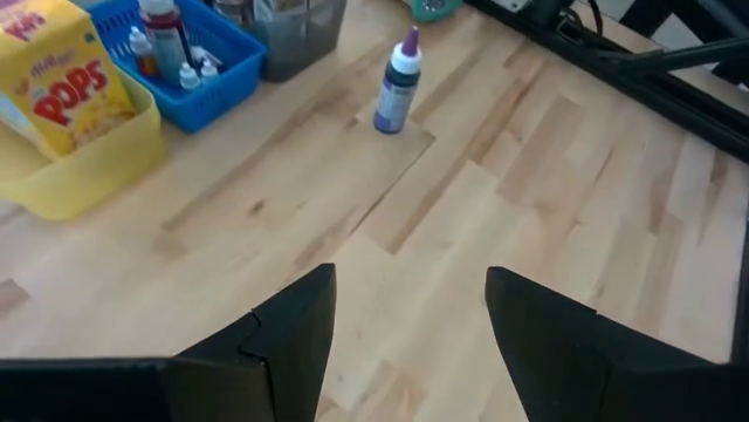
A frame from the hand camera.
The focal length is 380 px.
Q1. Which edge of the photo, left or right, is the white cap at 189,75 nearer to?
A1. left

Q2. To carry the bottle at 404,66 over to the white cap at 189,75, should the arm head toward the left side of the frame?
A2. yes

